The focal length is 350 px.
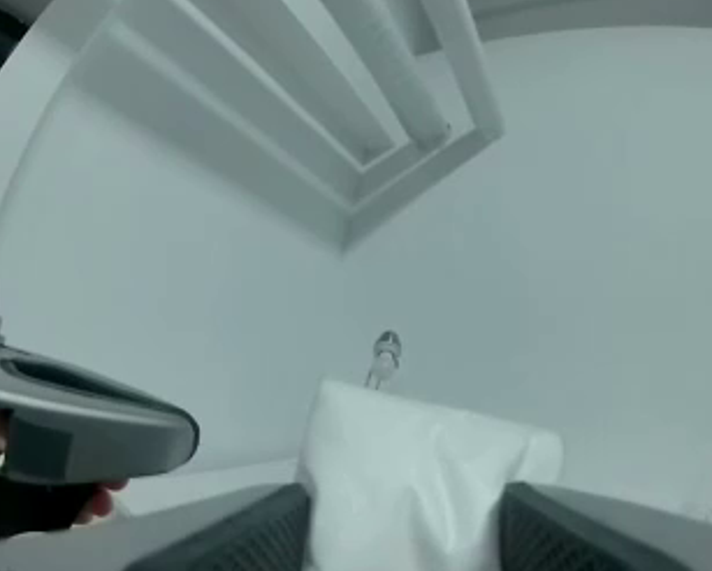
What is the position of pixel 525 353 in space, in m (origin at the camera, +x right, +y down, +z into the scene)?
(0.427, 0.171, 0.809)

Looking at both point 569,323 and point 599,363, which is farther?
point 569,323

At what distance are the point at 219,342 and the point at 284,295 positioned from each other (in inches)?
9.66

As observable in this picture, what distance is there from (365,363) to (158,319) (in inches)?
23.30

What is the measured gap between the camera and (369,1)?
2.398ft

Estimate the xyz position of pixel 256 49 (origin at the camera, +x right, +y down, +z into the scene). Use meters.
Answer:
(-0.300, -0.683, 0.920)

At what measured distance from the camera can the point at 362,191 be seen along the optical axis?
128.1 cm

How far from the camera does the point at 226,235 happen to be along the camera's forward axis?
34.96 inches

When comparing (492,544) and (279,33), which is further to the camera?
(279,33)

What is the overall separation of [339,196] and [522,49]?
2.899ft

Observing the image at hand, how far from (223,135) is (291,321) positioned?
1.811 feet

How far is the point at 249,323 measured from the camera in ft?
3.065

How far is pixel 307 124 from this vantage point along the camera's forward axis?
1112mm

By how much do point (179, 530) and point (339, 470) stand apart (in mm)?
54

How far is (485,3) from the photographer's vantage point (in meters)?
1.430

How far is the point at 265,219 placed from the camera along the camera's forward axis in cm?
98.8

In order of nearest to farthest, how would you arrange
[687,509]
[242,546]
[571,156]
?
[242,546], [687,509], [571,156]

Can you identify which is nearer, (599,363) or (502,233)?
(599,363)

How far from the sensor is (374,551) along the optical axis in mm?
94

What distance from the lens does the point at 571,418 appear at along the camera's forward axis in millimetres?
700

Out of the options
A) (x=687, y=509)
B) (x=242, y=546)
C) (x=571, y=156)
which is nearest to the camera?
(x=242, y=546)

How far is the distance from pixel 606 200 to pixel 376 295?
0.731 m

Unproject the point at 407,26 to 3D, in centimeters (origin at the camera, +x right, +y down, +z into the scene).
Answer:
(20.7, -120.0, 142.2)
